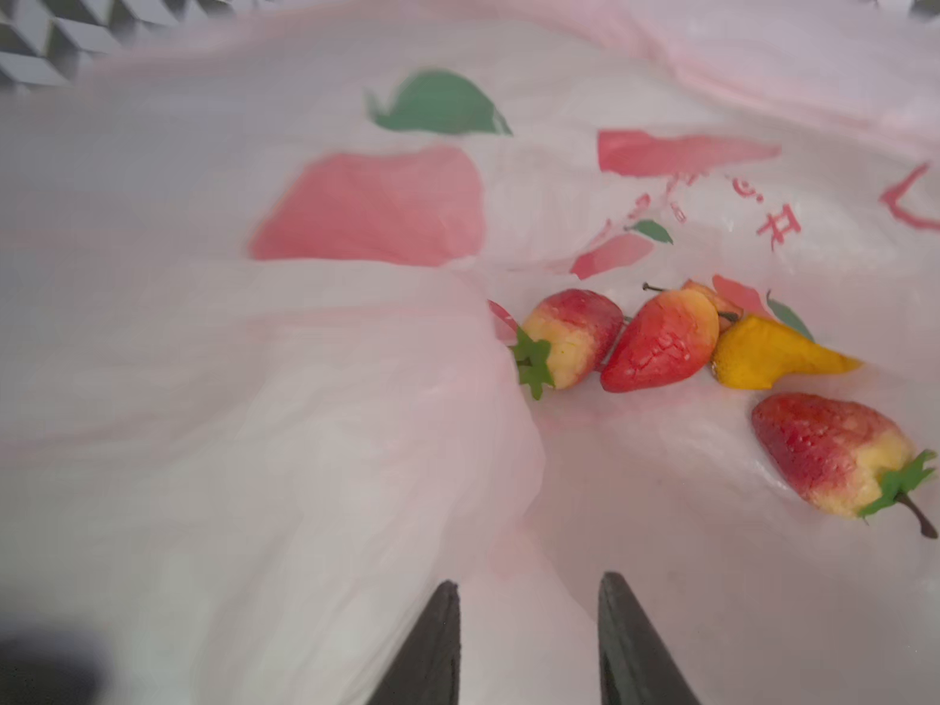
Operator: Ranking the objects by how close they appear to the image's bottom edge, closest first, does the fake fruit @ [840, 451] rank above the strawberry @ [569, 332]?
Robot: yes
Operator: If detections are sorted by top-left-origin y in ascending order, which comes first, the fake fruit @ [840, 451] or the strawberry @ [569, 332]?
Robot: the strawberry
